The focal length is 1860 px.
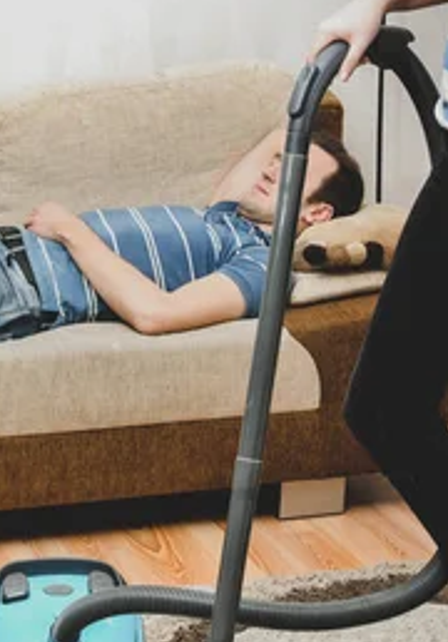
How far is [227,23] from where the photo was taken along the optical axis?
3947mm

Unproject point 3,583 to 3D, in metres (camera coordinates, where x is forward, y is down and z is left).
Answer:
(2.43, 0.34, 0.29)

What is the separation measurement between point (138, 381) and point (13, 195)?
0.56 meters

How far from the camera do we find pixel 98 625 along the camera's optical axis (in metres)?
2.37

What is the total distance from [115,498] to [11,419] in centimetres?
29

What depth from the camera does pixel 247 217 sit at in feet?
11.2

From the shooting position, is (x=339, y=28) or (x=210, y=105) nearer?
(x=339, y=28)

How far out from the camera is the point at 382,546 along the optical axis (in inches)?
124

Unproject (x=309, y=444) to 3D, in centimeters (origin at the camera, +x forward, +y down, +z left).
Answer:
(323, 21, -15)

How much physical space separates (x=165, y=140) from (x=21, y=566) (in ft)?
4.12

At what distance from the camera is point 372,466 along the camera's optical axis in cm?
327

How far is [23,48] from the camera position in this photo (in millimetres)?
3782

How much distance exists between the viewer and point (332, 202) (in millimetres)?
3399

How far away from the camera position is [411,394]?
208 cm

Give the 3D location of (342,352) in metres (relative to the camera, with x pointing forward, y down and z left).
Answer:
(3.20, 0.05, -0.20)

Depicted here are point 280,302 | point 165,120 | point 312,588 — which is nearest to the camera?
point 280,302

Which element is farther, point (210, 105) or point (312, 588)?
point (210, 105)

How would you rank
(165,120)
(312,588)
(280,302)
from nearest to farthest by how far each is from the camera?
(280,302), (312,588), (165,120)

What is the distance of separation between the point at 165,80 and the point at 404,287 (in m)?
1.60

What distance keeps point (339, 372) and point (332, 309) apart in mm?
113

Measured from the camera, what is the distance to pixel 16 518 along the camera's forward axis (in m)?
3.27

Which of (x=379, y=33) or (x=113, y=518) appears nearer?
(x=379, y=33)

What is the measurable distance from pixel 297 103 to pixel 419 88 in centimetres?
26
